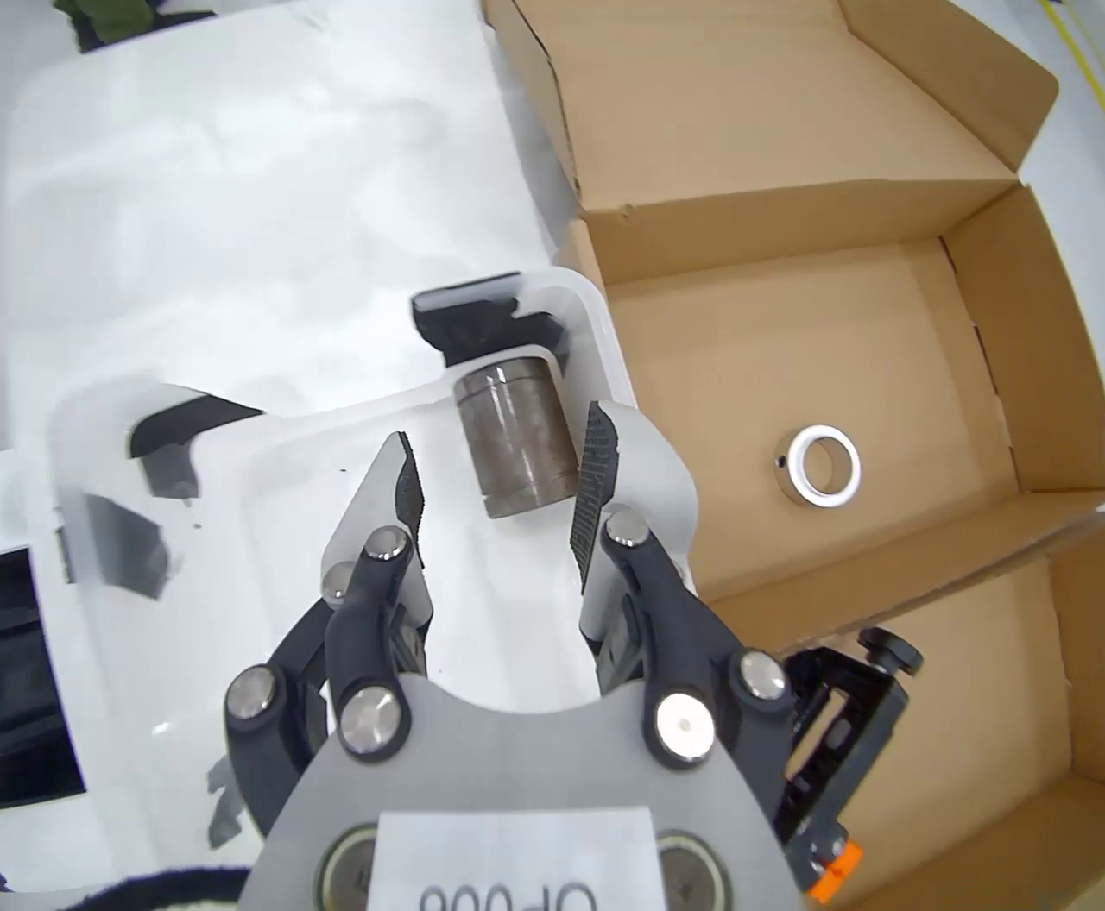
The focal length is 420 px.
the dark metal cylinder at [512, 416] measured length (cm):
6.7
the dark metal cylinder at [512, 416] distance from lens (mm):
189
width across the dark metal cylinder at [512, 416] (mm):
46
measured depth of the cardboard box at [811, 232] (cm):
24.4
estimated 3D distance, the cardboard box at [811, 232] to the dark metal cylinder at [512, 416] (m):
0.223
